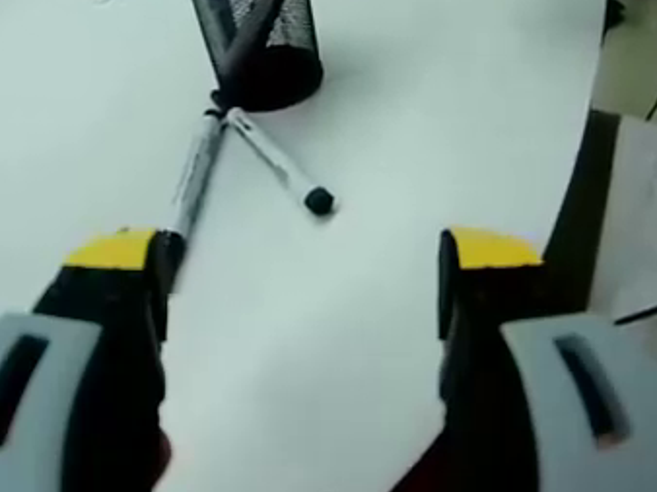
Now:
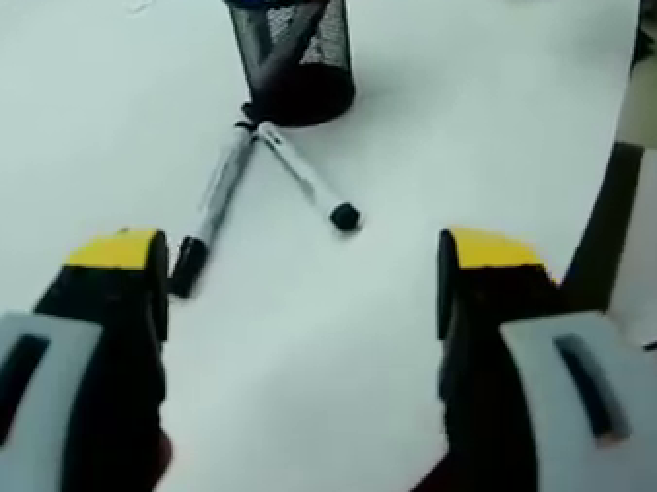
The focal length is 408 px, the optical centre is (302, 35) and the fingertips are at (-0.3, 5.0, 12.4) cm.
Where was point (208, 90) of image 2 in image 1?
[176, 80]
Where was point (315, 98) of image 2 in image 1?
[283, 80]
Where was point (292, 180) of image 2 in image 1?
[265, 167]
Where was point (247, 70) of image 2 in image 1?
[213, 57]
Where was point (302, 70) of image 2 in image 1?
[268, 53]
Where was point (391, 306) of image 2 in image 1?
[375, 292]
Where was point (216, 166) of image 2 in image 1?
[188, 157]
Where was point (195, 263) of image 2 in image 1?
[175, 256]
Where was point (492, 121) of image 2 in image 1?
[463, 99]
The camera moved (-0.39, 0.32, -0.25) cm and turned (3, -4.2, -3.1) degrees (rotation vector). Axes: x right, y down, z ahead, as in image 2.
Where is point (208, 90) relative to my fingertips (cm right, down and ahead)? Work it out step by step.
In image 1: (176, 80)
Lens distortion: small
Corrected for the turn = (176, 80) rotated by (-3, 4.2, 3.1) degrees = (205, 95)
Disparity in y = 95 - 90 = 5 px, too small to triangulate
Depth by eye ≈ 34.0 cm
Right of the camera ≈ -8.0 cm
Down from the camera ≈ 4.7 cm
From the fingertips = (right, down, depth) - fingertips = (-8.0, 4.7, 34.0) - (-0.3, 5.0, 12.4) = (-7.7, -0.3, 21.6) cm
Would closing now pinch that exact spot? no
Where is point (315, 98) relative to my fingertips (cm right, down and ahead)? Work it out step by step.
In image 1: (283, 80)
Lens distortion: small
Corrected for the turn = (283, 80) rotated by (-3, 4.2, 3.1) degrees = (310, 101)
Disparity in x = 310 - 315 = -5 px, too small to triangulate
Depth by eye ≈ 27.5 cm
Right of the camera = (x - centre x) · depth / focal length = (315 - 302) · 27.5 / 408 = 0.9 cm
Down from the camera = (y - centre y) · depth / focal length = (98 - 35) · 27.5 / 408 = 4.2 cm
From the fingertips = (right, down, depth) - fingertips = (0.9, 4.2, 27.5) - (-0.3, 5.0, 12.4) = (1.2, -0.8, 15.1) cm
Would closing now pinch that exact spot? no
